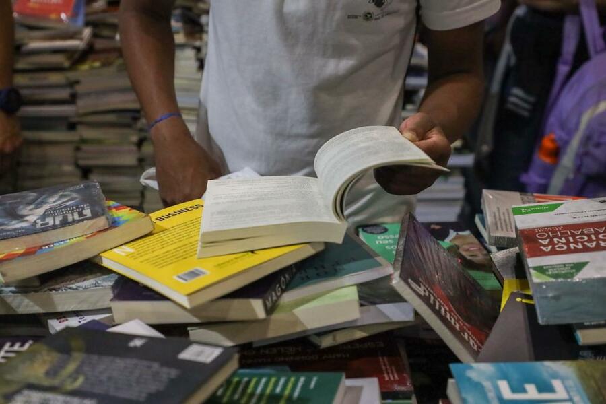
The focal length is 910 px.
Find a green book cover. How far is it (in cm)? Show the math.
Position in the image: (446, 240)
Opposite edges: (359, 227), (490, 261)
Size in the image = sqrt((490 - 359)^2 + (261 - 227)^2) = 135 px
True size ≈ 17.0 cm
Depth = focal length * true size / size in the image = 910 * 17.0 / 135 = 114.6 cm
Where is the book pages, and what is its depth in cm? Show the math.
Position in the image: (264, 203)
Opposite edges: (206, 205), (323, 200)
Size in the image = sqrt((323 - 206)^2 + (205 - 200)^2) = 117 px
True size ≈ 12.7 cm
Depth = focal length * true size / size in the image = 910 * 12.7 / 117 = 98.8 cm
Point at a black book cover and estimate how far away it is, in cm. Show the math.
Position in the image: (442, 291)
Opposite edges: (402, 221), (481, 347)
Size in the image = sqrt((481 - 402)^2 + (347 - 221)^2) = 149 px
True size ≈ 15.6 cm
Depth = focal length * true size / size in the image = 910 * 15.6 / 149 = 95.3 cm
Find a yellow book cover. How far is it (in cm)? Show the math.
Position in the image: (183, 264)
Opposite edges: (100, 256), (318, 250)
Size in the image = sqrt((318 - 100)^2 + (256 - 250)^2) = 218 px
True size ≈ 22.0 cm
Depth = focal length * true size / size in the image = 910 * 22.0 / 218 = 91.8 cm
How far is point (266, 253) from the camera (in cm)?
92.4
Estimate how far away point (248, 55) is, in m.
1.249
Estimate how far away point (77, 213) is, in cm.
100.2
